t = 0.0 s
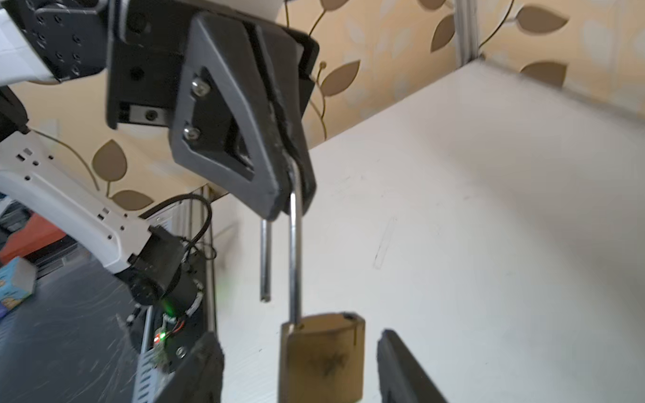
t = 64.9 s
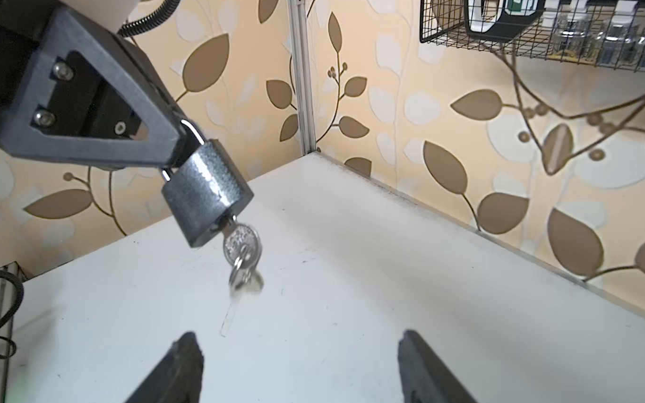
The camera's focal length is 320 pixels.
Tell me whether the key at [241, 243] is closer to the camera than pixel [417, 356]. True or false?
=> false
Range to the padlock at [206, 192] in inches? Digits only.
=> 4.8
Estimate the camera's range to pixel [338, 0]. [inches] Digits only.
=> 26.7
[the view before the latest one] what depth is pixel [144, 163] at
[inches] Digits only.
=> 27.5
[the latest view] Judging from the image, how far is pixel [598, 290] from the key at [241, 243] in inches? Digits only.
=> 23.6
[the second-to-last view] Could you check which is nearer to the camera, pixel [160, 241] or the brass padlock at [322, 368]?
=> brass padlock at [322, 368]
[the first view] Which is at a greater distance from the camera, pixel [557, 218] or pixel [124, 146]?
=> pixel [124, 146]
